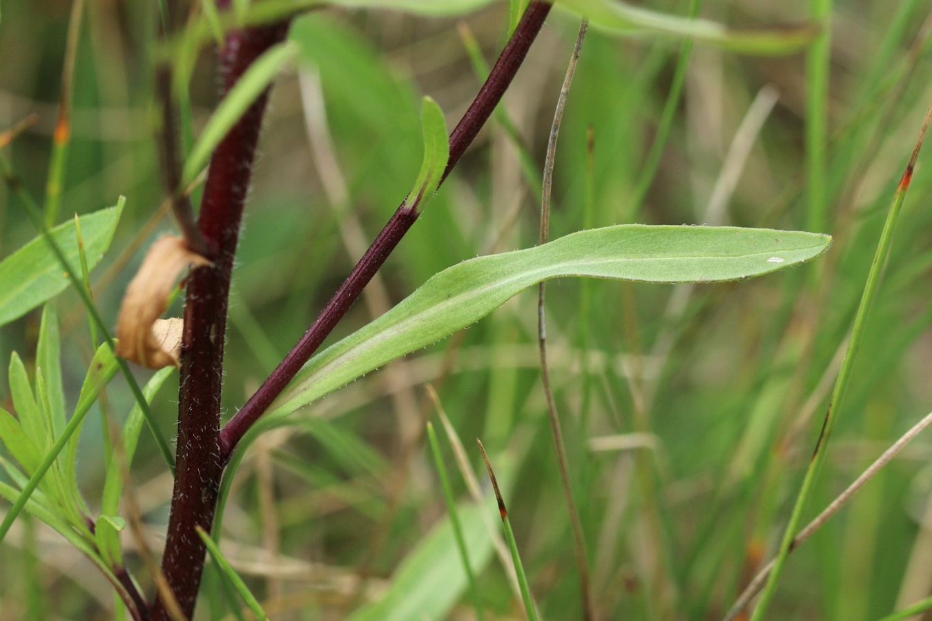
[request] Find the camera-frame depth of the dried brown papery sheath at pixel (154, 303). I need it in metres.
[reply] 0.096 metres.
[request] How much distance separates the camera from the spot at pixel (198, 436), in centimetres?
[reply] 10.8 centimetres.
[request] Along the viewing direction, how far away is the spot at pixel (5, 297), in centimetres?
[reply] 12.0 centimetres.
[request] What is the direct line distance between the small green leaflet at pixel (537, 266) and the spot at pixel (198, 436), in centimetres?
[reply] 3.5 centimetres.
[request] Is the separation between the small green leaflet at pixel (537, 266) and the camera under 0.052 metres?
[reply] Nope.
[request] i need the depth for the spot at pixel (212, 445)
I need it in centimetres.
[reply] 11.0 centimetres.
